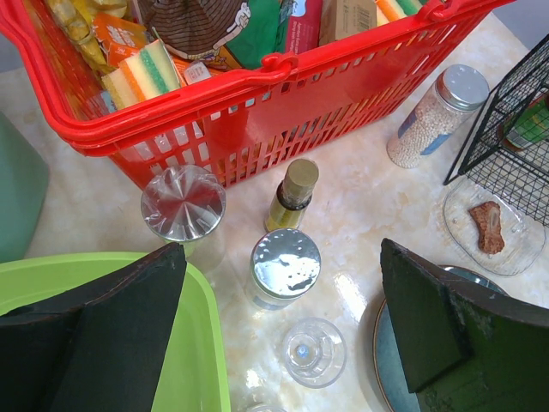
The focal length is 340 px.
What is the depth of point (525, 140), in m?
0.463
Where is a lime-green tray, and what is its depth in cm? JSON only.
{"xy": [193, 385], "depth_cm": 35.4}
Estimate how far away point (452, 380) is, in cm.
8.5
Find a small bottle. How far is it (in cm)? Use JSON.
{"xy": [294, 192], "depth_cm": 31.1}
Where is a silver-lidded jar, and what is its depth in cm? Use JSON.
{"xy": [285, 261], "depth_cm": 27.2}
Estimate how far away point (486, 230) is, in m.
0.466
